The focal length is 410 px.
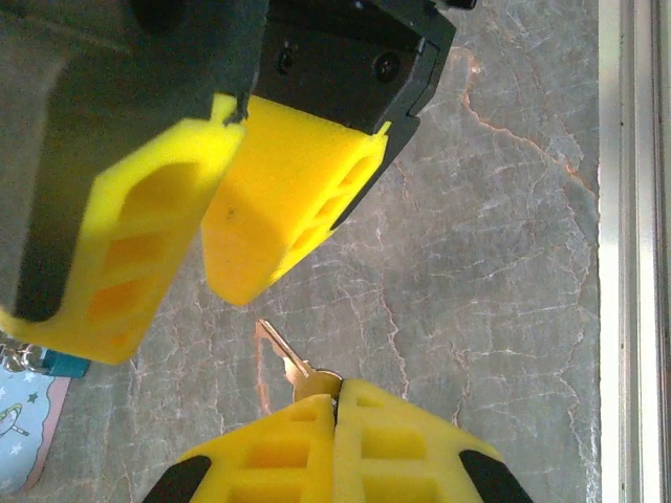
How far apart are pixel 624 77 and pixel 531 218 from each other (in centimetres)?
11.2

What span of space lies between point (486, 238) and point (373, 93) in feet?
0.594

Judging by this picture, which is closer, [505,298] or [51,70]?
[51,70]

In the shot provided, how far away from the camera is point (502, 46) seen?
283 mm

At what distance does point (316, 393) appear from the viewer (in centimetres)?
9.2

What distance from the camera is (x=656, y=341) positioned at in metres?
0.206

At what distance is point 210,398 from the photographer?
0.253 meters

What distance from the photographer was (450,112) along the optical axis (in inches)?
10.87

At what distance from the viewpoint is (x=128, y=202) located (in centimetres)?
4.7

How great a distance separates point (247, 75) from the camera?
50mm

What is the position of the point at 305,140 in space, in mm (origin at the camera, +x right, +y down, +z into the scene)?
(-6, -25, 93)

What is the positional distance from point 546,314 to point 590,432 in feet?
0.196

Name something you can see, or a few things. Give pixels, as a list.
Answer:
- key [285, 359]

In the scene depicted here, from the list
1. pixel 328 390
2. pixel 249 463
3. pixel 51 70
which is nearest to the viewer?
pixel 51 70

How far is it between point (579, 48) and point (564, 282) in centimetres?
16.0

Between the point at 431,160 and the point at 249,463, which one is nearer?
the point at 249,463

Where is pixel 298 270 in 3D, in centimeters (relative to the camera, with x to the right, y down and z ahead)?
(-2.1, 1.2, 26.6)

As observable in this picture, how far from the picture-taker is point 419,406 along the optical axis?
223 mm
